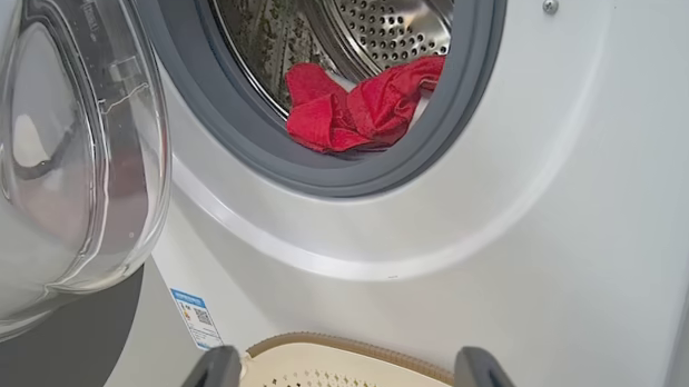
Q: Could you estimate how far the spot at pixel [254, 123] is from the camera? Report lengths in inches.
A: I'd estimate 21.9 in.
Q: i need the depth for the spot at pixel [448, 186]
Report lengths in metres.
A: 0.431 m or so.
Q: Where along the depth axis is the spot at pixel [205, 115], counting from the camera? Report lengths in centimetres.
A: The spot at pixel [205, 115] sits about 54.5 cm away.
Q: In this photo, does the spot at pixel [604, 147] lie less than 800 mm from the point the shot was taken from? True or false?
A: True.
